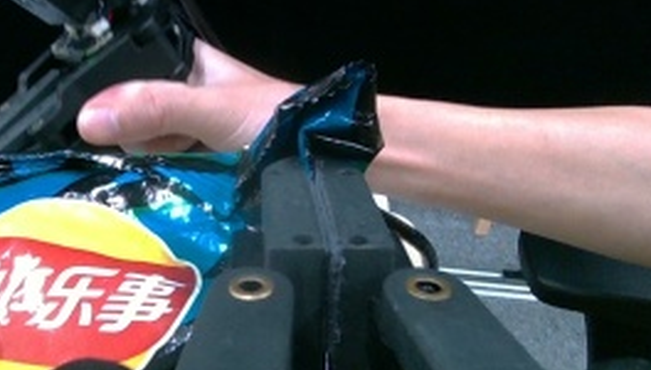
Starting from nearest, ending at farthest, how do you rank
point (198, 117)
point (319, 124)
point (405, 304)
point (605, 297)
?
point (405, 304) → point (319, 124) → point (198, 117) → point (605, 297)

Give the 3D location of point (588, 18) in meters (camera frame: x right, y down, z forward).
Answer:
(0.580, -0.374, 1.265)

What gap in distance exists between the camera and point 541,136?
0.877 ft

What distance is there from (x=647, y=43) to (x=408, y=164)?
4.180 ft

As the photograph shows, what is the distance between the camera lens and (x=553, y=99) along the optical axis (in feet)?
4.510

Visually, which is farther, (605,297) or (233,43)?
(233,43)

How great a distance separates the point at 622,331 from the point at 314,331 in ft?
1.304

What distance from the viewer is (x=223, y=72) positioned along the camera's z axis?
0.779 ft

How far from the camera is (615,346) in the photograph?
421 mm

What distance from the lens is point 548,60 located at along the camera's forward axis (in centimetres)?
131.9

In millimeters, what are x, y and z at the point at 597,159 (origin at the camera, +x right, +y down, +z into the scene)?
(126, -13, 269)

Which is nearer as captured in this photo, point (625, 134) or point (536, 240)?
point (625, 134)

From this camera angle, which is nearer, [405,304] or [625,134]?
[405,304]

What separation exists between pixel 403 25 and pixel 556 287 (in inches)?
38.73

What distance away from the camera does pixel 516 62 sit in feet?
4.326

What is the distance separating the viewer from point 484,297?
4.380ft

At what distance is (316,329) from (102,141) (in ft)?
0.460

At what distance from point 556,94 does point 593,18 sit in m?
0.189

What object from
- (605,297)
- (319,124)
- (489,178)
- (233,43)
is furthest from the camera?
(233,43)

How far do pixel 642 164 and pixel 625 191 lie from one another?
0.014 m

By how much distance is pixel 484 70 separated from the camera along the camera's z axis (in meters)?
1.325

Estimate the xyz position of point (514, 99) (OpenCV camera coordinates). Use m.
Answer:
(0.454, -0.210, 1.371)

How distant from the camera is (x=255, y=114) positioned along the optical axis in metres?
0.223
